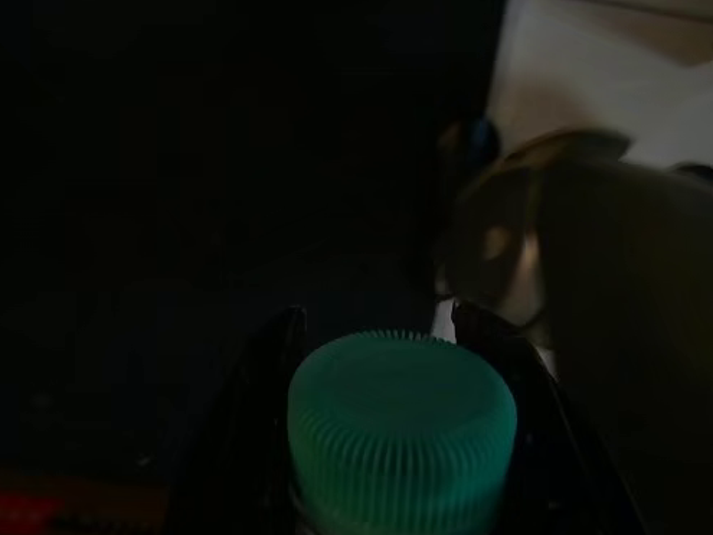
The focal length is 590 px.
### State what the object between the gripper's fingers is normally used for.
It is a screw cap, normally used to close a bottle or similar container.

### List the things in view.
There is a green ribbed cap, two dark gripper fingers, a shiny metallic object, a pale surface at the upper right and something red at the lower left.

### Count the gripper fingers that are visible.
Two gripper fingers are visible.

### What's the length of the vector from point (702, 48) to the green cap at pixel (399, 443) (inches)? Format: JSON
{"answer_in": 27.3}

